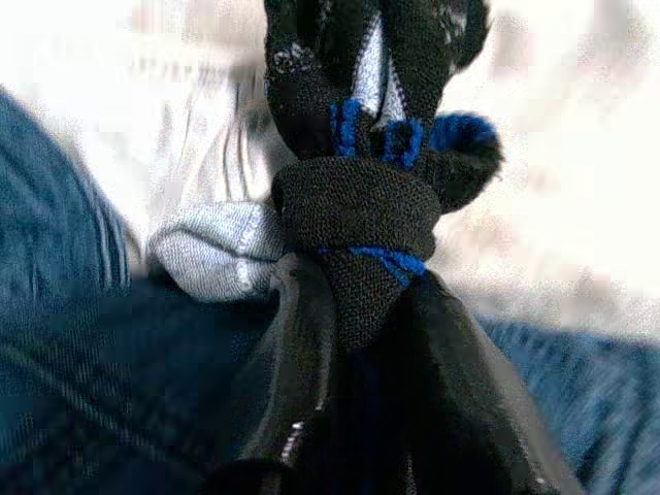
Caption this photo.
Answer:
Gripper with bundled knit socks
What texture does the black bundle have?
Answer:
Ribbed knit
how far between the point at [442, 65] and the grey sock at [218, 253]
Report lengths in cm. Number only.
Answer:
7.6
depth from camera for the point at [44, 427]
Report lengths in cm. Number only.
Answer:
10.5
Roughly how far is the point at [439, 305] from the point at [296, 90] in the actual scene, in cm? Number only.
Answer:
5.7
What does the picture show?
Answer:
Dark gripper fingers are at a bundle of black knit fabric with blue accents and a light grey piece sticking out, with blue denim and pale cloth behind.
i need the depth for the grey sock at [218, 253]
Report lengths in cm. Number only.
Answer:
12.0
